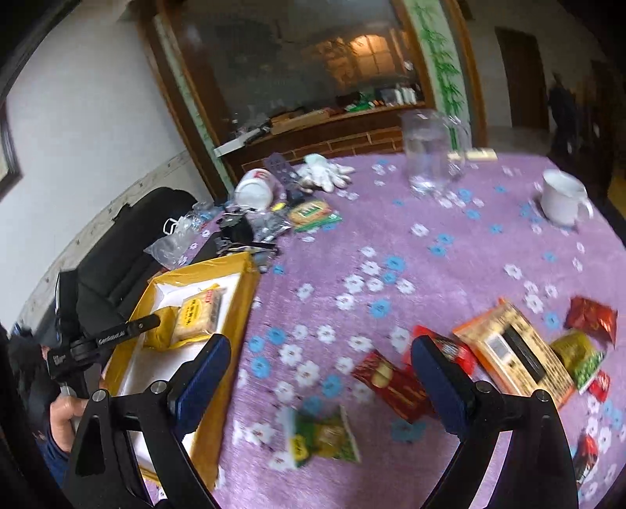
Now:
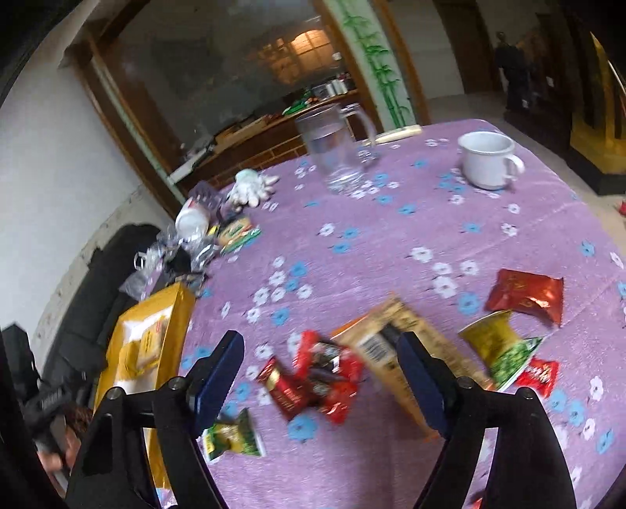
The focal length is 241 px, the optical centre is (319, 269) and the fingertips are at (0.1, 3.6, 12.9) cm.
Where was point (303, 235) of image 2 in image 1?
[393, 231]
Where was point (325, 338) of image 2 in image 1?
[439, 335]
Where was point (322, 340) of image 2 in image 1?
[437, 336]
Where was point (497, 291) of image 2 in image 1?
[573, 313]
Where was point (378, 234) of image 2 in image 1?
[472, 245]
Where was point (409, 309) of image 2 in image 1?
[522, 316]
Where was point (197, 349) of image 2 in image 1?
[270, 331]
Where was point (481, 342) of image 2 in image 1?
[568, 352]
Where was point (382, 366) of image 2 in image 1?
[506, 364]
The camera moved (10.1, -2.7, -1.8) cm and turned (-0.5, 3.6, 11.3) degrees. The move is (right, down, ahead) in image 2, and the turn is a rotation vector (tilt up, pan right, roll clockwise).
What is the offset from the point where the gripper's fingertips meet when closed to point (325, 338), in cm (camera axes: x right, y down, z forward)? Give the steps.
Same point in image 1: (439, 335)
Lens distortion: too large to triangulate
Depth by eye ≈ 21.5 cm
Right of the camera = (x − centre x) × depth / focal length = (325 − 319) × 21.5 / 241 = 0.5 cm
Down from the camera = (y − centre y) × depth / focal length = (338 − 269) × 21.5 / 241 = 6.2 cm
Offset = (right, down, depth) − fingertips = (0.5, 6.2, 21.5) − (0.1, 3.6, 12.9) = (0.4, 2.6, 8.6) cm
Between the fingers? no
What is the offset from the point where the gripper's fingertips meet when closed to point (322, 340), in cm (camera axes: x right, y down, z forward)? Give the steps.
Same point in image 1: (437, 336)
Lens distortion: too large to triangulate
Depth by eye ≈ 21.5 cm
Right of the camera ≈ 0.3 cm
Down from the camera ≈ 6.5 cm
Offset = (right, down, depth) − fingertips = (0.3, 6.5, 21.5) − (0.1, 3.6, 12.9) = (0.2, 2.9, 8.6) cm
Between the fingers? no
